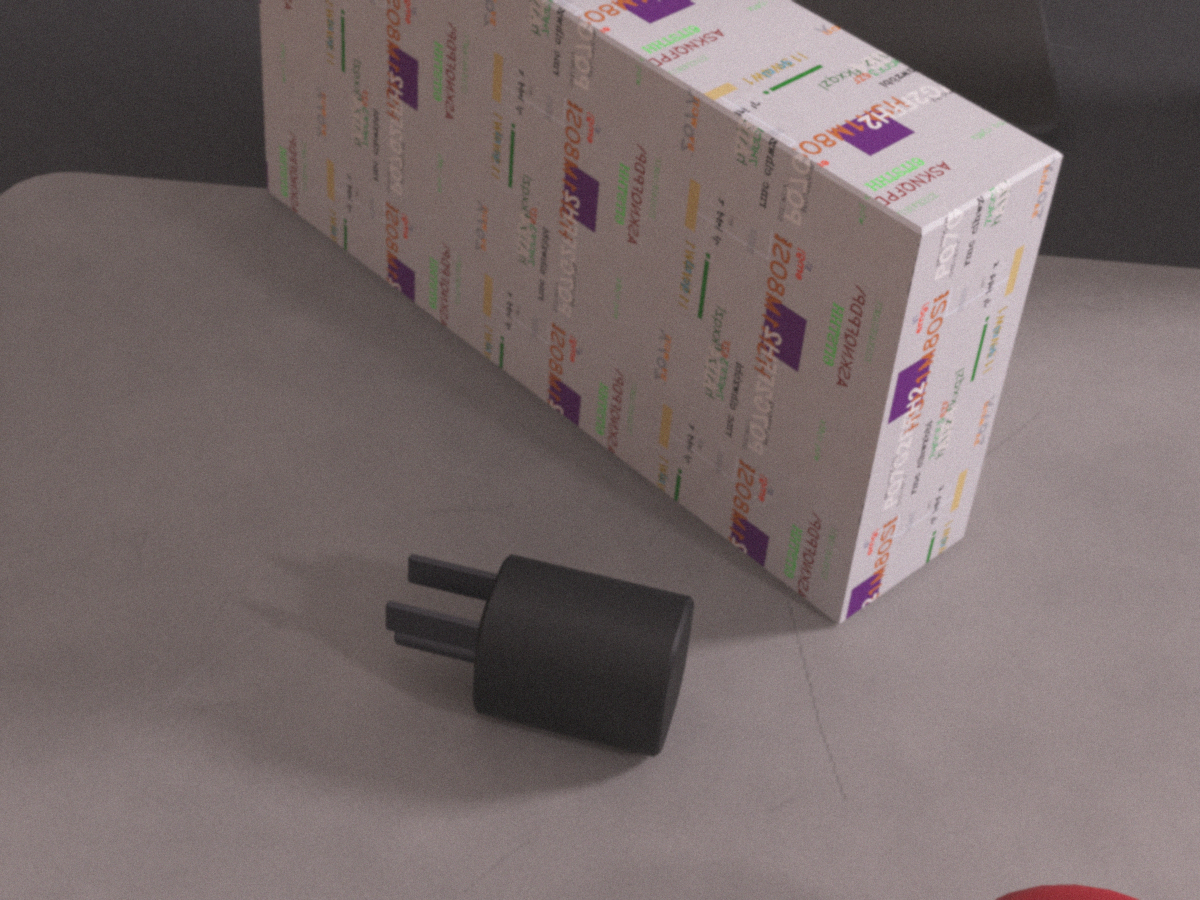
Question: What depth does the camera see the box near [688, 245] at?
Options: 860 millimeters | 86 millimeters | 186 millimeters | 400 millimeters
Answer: 400 millimeters

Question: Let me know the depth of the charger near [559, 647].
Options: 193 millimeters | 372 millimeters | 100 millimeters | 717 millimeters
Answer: 372 millimeters

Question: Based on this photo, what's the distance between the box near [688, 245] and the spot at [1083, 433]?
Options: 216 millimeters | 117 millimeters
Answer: 117 millimeters

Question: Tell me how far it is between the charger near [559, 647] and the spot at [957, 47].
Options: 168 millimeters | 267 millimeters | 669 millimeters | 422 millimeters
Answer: 267 millimeters

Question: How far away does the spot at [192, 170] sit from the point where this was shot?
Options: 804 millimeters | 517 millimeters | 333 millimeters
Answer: 517 millimeters

